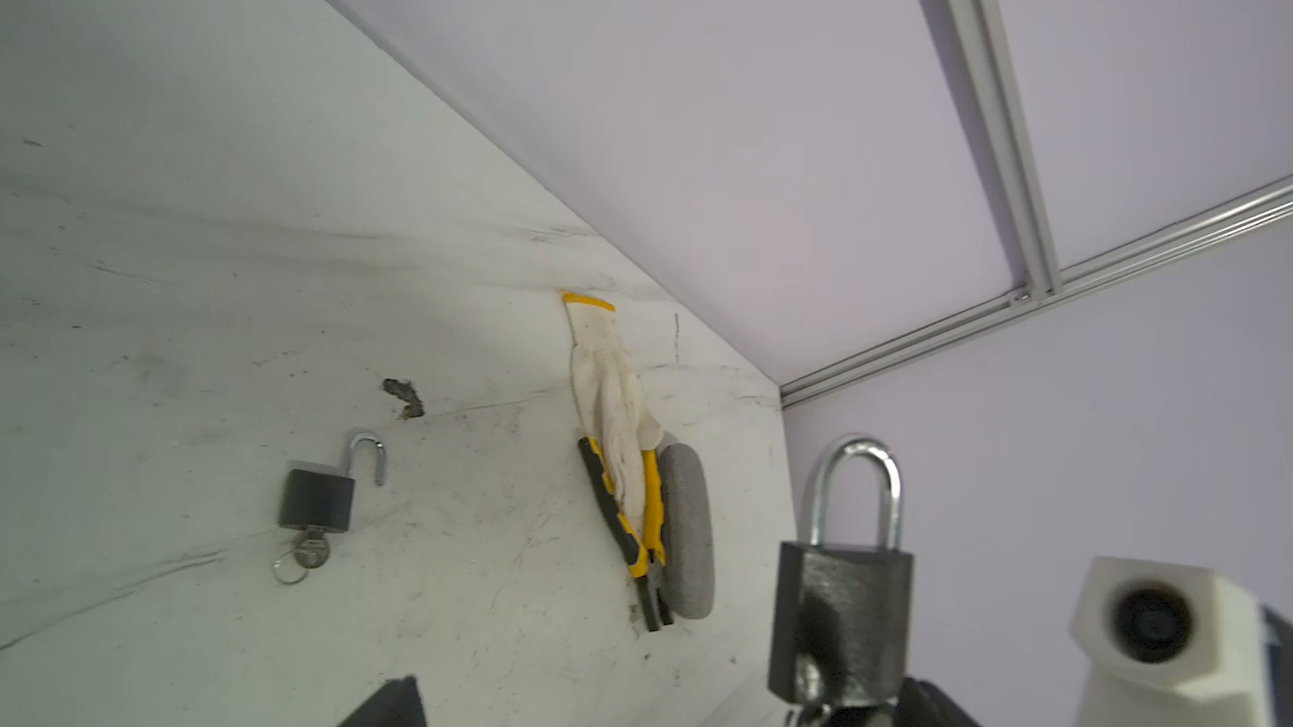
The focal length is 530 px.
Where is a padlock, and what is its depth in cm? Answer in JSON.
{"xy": [839, 650], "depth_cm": 10.5}
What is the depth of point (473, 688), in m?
0.335
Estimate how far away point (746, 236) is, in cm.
63.8
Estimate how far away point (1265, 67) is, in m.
0.476
